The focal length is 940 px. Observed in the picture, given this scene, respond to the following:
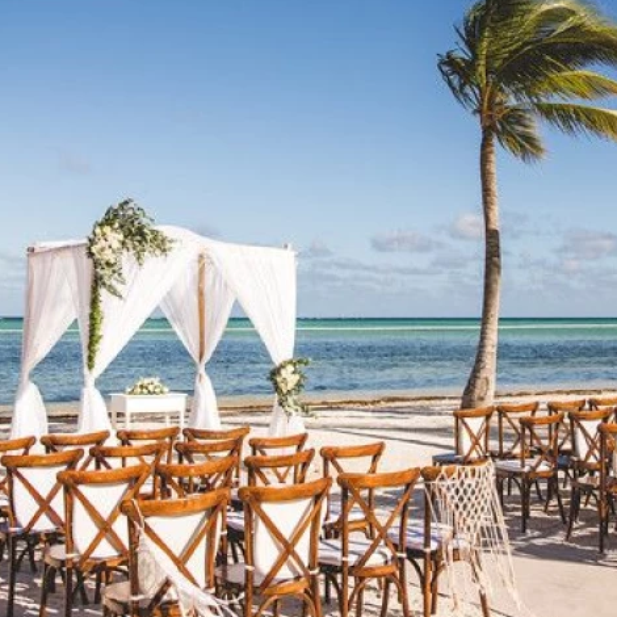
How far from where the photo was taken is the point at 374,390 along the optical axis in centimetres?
3236

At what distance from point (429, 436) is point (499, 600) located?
29.5 ft

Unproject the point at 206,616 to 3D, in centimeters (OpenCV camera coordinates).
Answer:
(-49, 149, 458)

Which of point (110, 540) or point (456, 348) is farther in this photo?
point (456, 348)

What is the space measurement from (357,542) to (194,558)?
1.34 m

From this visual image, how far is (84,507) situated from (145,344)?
63396mm

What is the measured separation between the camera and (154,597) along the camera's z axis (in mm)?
4685

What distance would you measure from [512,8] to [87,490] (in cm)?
1135

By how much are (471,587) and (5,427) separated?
13211 mm

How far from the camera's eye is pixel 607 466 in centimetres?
785

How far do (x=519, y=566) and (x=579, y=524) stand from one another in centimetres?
170

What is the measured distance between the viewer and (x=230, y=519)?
20.9ft

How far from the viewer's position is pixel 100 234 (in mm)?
10091

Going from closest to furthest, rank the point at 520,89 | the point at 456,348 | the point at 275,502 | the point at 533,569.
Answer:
the point at 275,502 < the point at 533,569 < the point at 520,89 < the point at 456,348

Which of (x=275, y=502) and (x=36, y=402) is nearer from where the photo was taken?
(x=275, y=502)

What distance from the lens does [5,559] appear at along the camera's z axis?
7.37 metres

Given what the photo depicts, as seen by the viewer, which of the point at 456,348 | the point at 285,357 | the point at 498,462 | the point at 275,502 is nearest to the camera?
the point at 275,502

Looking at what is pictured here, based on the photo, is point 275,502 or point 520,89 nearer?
point 275,502

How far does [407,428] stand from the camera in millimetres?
16343

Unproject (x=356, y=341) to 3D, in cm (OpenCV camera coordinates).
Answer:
(355, 247, 6937)

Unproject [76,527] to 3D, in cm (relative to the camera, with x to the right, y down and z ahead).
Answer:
(-132, 124, 536)

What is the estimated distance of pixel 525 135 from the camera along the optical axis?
49.5ft

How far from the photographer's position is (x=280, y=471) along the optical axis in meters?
7.45
